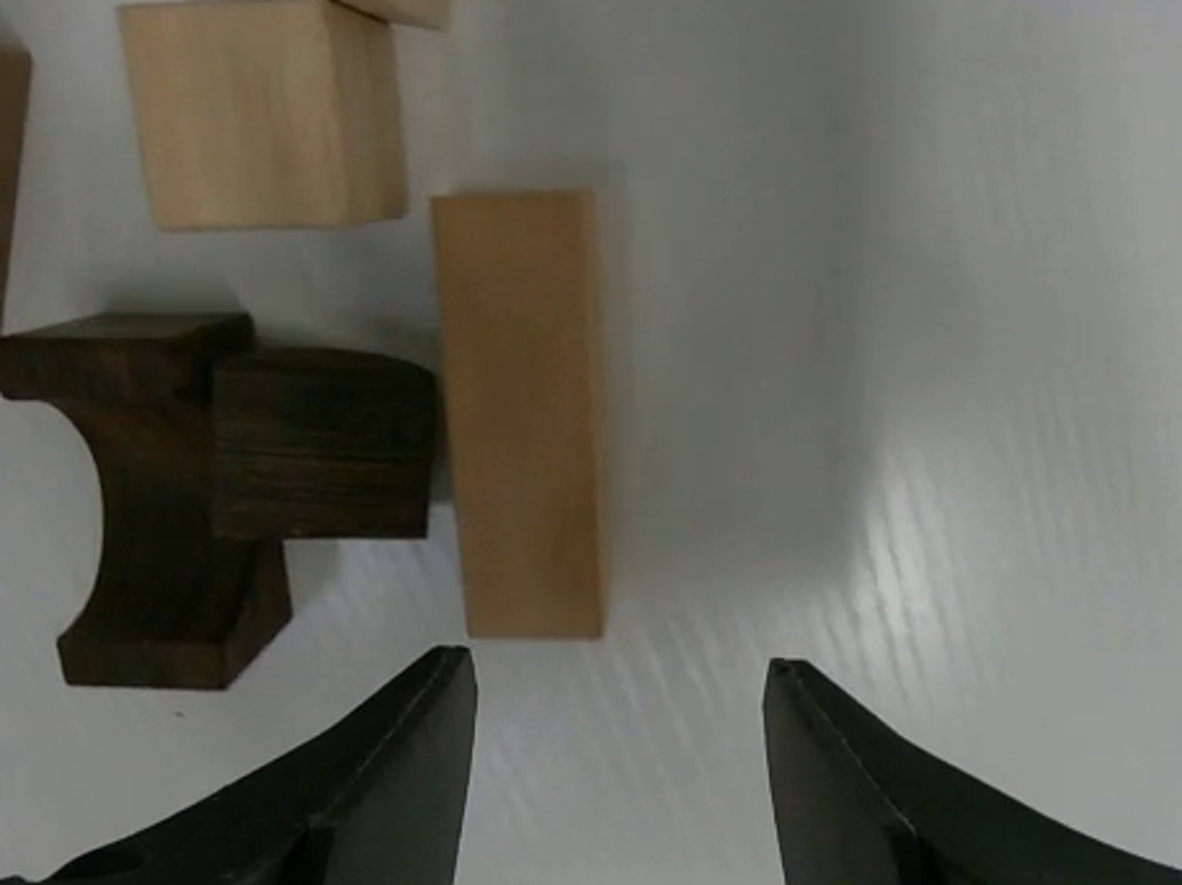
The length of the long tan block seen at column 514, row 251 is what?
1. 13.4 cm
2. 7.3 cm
2.
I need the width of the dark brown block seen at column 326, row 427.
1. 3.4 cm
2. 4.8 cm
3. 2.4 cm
1.
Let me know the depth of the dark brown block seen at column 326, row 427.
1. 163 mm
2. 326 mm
1.
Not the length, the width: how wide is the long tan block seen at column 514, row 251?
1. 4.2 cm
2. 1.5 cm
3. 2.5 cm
3.
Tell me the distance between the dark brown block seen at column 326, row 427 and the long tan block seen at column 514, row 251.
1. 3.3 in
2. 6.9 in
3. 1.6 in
3.
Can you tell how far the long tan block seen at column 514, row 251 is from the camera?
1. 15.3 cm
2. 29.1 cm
1.
